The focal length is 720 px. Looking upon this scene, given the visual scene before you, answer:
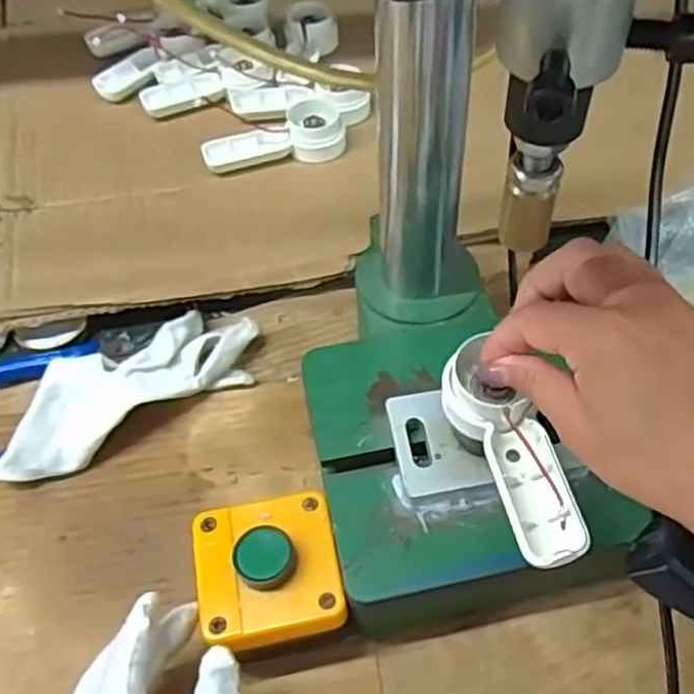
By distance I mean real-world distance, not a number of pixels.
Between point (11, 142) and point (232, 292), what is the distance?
25.6 cm

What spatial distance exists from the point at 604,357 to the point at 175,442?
11.27 inches

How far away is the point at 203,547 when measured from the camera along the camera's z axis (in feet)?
1.170

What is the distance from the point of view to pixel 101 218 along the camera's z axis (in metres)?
0.561

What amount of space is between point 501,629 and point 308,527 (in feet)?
0.401

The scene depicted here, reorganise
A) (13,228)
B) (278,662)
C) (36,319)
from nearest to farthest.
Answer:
(278,662) → (36,319) → (13,228)

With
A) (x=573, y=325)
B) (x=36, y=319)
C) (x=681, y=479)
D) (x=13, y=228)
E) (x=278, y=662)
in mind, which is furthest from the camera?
(x=13, y=228)

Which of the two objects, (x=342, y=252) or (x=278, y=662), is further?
(x=342, y=252)

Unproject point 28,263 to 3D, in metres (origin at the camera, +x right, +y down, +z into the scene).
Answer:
(-0.219, -0.056, 0.535)

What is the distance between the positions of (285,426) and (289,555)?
0.415 ft

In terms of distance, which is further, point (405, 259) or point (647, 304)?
point (405, 259)

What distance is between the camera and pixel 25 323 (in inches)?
19.58

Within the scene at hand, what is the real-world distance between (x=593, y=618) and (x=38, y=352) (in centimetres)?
38.5

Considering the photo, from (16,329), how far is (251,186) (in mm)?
195

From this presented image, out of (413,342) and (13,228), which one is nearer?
(413,342)

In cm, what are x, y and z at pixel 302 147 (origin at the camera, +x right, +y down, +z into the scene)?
(-3.2, -15.5, 58.6)

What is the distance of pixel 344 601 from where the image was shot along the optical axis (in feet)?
1.114

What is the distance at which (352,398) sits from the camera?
1.326 ft

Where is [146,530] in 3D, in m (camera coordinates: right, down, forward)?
(-0.114, 0.106, 0.421)

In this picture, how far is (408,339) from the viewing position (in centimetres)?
42.7

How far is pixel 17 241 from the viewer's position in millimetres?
552

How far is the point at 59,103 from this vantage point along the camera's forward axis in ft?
2.177

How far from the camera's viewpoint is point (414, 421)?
37.9 cm
